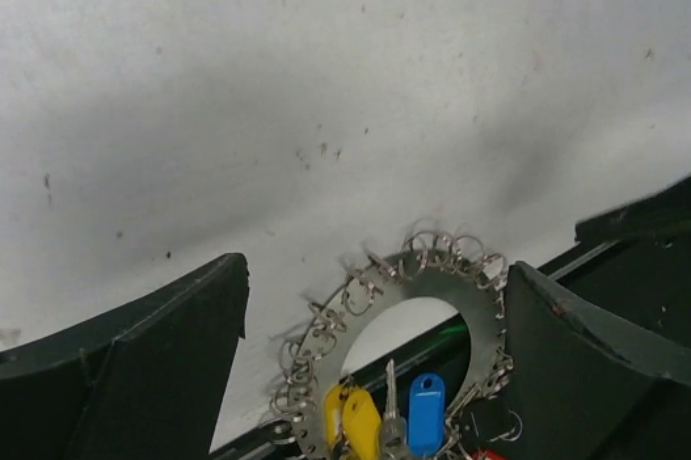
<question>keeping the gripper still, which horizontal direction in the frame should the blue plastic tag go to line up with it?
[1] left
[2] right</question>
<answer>[1]</answer>
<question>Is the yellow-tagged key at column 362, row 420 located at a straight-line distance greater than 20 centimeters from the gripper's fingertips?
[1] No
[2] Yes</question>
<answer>[1]</answer>
